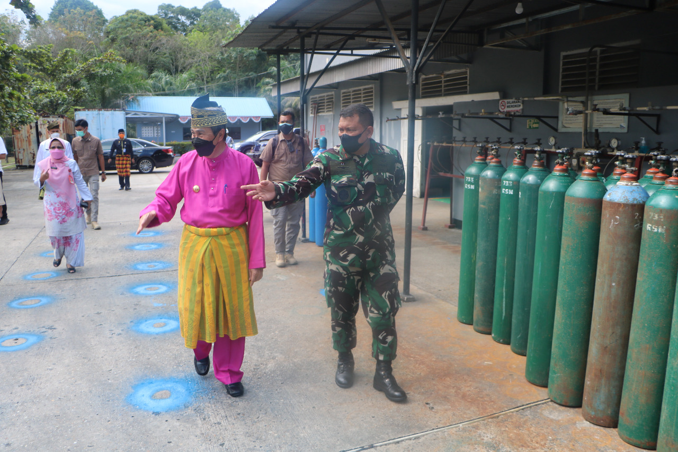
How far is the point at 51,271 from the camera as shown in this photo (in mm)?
6262

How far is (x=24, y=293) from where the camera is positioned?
5.44 meters

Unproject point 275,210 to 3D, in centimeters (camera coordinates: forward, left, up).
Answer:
(662, 79, 20)

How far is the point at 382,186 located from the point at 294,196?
0.54m

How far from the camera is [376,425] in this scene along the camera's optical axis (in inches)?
118

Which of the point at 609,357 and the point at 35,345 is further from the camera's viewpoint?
the point at 35,345

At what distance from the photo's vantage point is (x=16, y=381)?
3.55m

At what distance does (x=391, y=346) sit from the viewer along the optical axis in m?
3.30

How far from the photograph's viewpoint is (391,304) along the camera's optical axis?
327cm

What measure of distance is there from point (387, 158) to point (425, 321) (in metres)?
1.86

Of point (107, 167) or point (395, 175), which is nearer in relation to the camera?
point (395, 175)

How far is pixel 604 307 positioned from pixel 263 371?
7.21ft

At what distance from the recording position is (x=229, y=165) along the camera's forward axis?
323 centimetres

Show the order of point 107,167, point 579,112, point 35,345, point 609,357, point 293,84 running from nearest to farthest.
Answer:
point 609,357
point 35,345
point 579,112
point 293,84
point 107,167

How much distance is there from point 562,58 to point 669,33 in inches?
59.5

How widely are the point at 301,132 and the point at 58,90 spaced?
966 inches

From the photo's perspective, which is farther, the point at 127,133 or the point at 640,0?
the point at 127,133

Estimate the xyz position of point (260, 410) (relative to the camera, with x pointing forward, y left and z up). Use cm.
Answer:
(319, 47, -110)

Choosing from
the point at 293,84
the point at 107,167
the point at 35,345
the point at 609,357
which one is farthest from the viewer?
the point at 107,167

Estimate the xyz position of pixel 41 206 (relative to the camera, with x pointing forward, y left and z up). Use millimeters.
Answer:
(11531, 6432, 423)

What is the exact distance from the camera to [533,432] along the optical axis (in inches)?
114

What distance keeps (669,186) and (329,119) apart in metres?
15.2

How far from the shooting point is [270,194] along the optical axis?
292 centimetres
